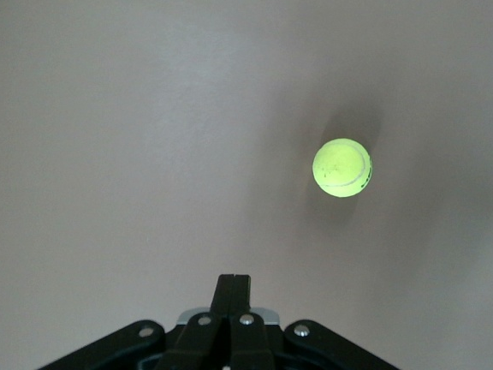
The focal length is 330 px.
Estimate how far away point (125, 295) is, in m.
0.44
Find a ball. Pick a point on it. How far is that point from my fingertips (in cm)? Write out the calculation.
Where the fingertips would meet: at (233, 293), depth ≈ 16.4 cm
Ball: at (341, 164), depth ≈ 35.7 cm
Forward = object depth - fingertip depth = 35.7 - 16.4 = 19.3 cm
Right of the fingertips ≈ 10.5 cm
Down from the fingertips ≈ -6.7 cm
Straight-line distance = sqrt(forward^2 + right^2 + down^2) = sqrt(19.3^2 + 10.5^2 + (-6.7)^2) = 23.0 cm
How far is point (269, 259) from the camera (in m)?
0.43
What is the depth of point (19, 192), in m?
0.42
